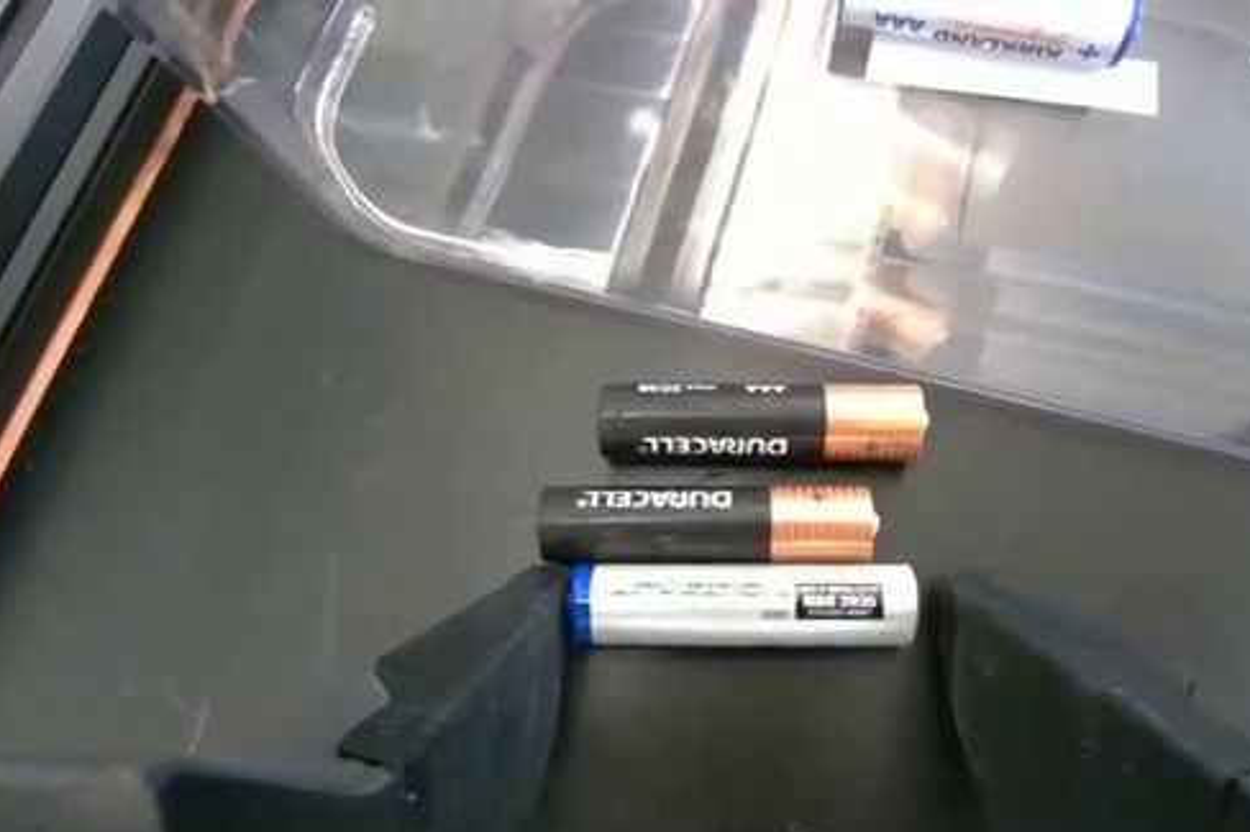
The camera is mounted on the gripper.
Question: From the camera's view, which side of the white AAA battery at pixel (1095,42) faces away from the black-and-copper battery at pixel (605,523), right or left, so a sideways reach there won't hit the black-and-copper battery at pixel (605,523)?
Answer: Right.

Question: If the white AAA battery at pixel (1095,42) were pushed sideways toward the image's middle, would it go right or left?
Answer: Left.

